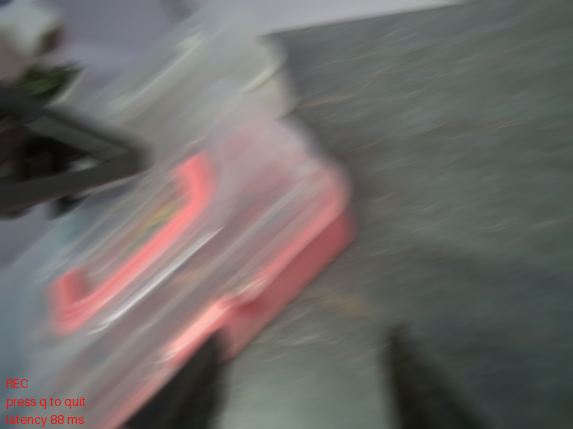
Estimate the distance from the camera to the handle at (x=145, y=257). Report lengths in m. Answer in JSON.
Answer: {"estimate_m": 0.147}
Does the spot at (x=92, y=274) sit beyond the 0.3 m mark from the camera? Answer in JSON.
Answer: {"estimate": false}
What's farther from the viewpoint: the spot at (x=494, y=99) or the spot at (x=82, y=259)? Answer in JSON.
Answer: {"estimate": "spot at (x=494, y=99)"}
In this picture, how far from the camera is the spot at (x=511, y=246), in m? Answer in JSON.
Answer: {"estimate_m": 0.171}
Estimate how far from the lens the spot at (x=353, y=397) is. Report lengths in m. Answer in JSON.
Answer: {"estimate_m": 0.177}
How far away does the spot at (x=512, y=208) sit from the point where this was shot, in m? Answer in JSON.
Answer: {"estimate_m": 0.181}
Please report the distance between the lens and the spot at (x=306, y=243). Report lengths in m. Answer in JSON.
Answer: {"estimate_m": 0.163}
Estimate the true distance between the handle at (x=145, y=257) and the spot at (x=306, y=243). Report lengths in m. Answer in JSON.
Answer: {"estimate_m": 0.098}
